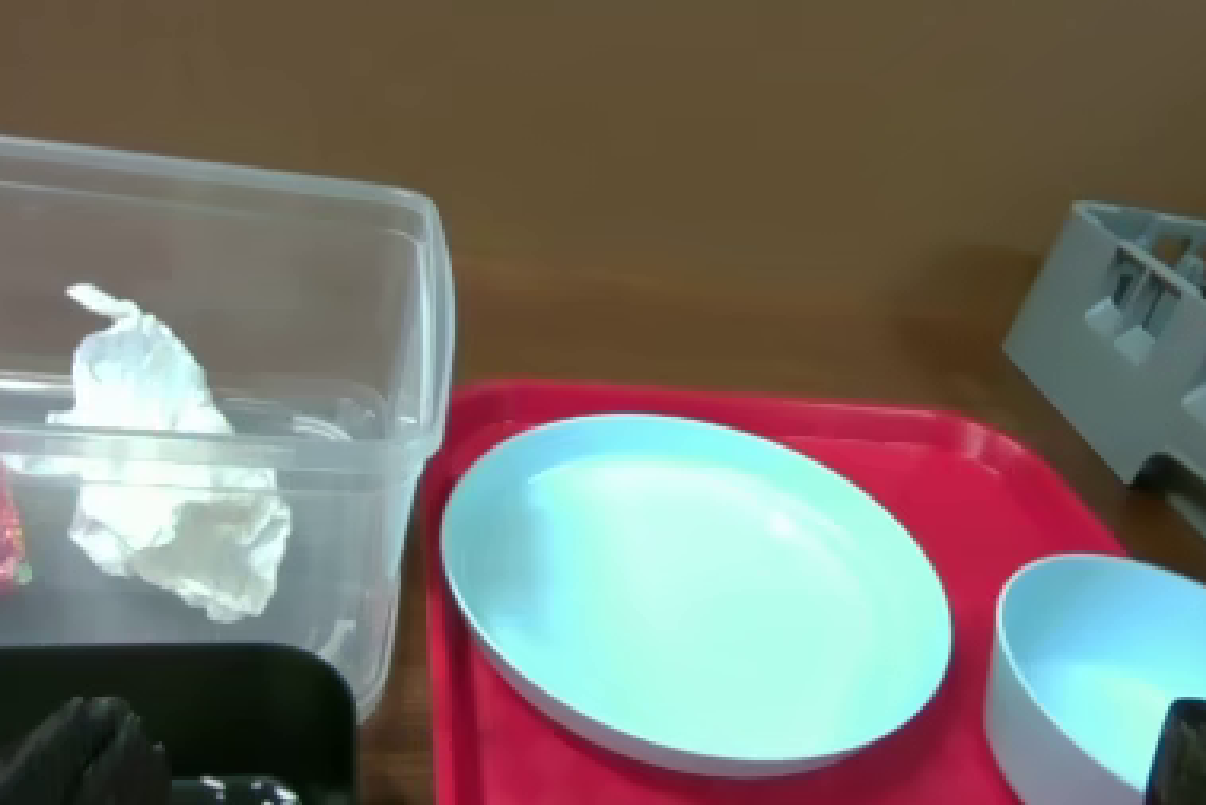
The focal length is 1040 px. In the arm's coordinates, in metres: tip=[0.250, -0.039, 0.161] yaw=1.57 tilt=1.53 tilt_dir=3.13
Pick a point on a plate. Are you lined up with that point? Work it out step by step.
Plate: at (701, 596)
Where the gripper would land, going straight down: below the image
Gap right in the image ≈ 0.053 m
Gap up in the image ≈ 0.232 m
Image right, in the arm's axes = (cos(yaw), sin(yaw)) = (cos(1.57), sin(1.57)) = (0.001, 1.000)
Image up, in the arm's axes = (-sin(yaw), cos(yaw)) = (-1.000, 0.001)
Move = gap right * image right + gap up * image up = 0.053 * (0.001, 1.000) + 0.232 * (-1.000, 0.001) = (-0.232, 0.053) m
Target = tip + move = (0.250, -0.039) + (-0.232, 0.053) = (0.018, 0.014) m
Distance to move = sqrt((-0.232)^2 + 0.053^2) = 0.238 m
Lined up (within 0.02 m)? 0.238 >= 0.02, so no
